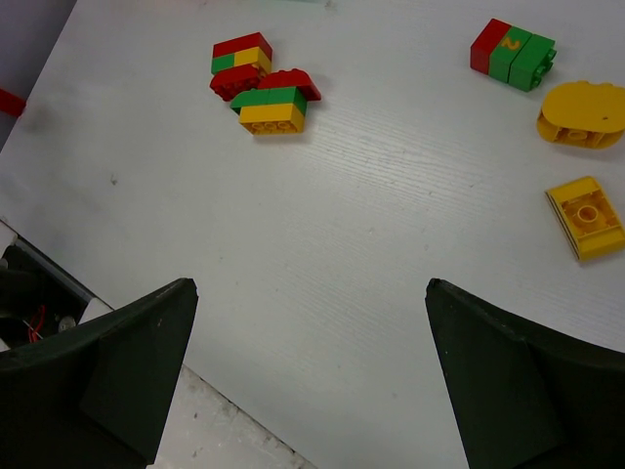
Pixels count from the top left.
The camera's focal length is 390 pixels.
Prompt: What's the straight-line gap from fingertip to the yellow oval lego? I need it in inches. Number only.
Response: 10.9

